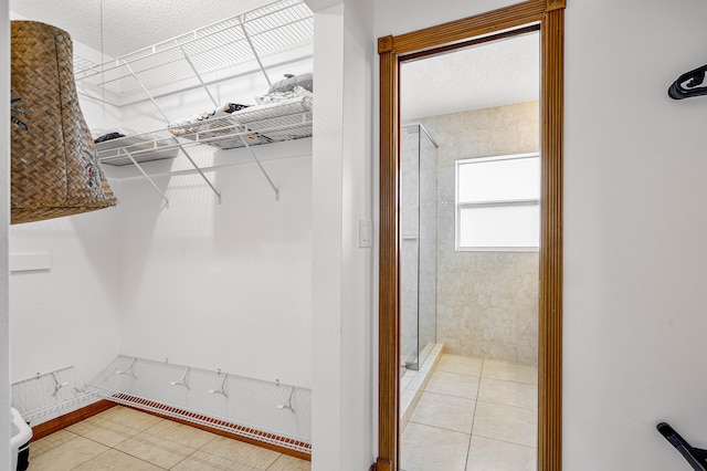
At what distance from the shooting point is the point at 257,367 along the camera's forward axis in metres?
2.02

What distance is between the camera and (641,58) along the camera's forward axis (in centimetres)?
117

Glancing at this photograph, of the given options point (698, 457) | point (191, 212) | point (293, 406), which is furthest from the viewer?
point (191, 212)

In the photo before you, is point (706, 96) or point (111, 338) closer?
point (706, 96)

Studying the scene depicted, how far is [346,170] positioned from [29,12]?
2.15 metres

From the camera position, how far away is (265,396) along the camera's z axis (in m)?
1.98

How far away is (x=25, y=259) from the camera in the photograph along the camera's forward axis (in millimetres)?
2016

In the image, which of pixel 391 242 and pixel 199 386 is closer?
pixel 391 242

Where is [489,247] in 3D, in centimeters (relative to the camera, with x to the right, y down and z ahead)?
(60, 5, 152)

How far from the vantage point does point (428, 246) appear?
1668 mm

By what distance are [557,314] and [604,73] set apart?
88cm

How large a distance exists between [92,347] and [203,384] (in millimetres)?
871

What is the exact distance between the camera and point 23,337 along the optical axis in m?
2.00

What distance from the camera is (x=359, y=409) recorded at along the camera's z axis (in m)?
1.45

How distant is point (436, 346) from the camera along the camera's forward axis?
165 centimetres

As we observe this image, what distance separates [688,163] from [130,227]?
3.05 metres

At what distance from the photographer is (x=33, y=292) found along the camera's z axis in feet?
6.76

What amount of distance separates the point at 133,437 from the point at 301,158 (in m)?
1.95

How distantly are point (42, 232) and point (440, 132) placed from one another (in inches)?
94.9

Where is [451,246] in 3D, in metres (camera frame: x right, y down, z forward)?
(0.46, 0.05, 1.61)

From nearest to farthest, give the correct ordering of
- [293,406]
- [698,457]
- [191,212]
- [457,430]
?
[698,457] < [457,430] < [293,406] < [191,212]

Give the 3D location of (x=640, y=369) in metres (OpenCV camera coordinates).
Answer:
(0.97, 0.46, 1.16)

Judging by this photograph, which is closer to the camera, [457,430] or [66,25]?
[457,430]
